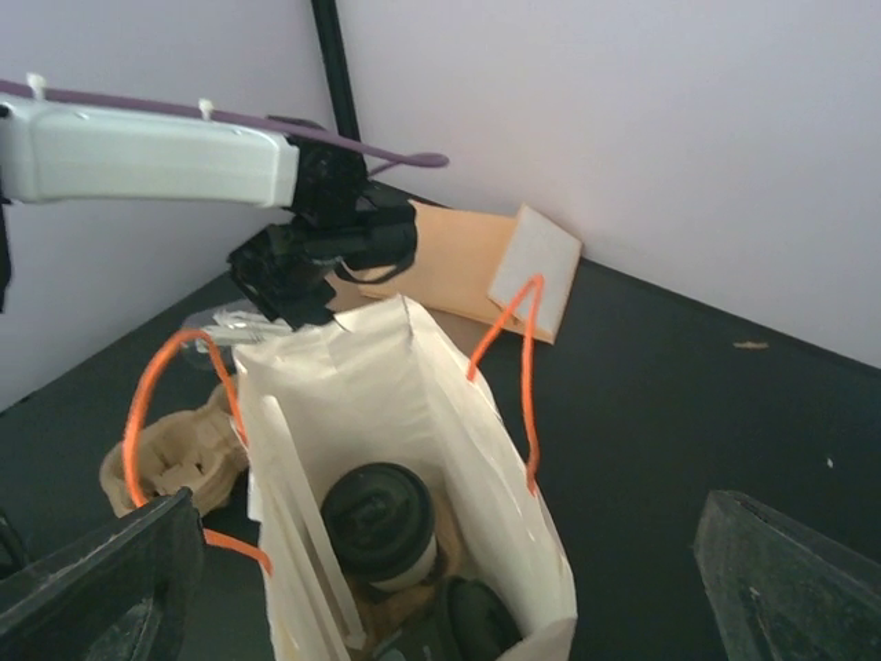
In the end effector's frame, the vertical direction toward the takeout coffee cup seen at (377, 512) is down.
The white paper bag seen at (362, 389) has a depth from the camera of 15.0 inches.
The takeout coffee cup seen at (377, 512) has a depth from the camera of 15.6 inches.
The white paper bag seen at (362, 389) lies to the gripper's left.
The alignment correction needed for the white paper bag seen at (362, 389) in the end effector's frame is 2.3 inches left and 5.2 inches down.
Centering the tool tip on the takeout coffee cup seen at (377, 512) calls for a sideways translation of 1.9 inches left.
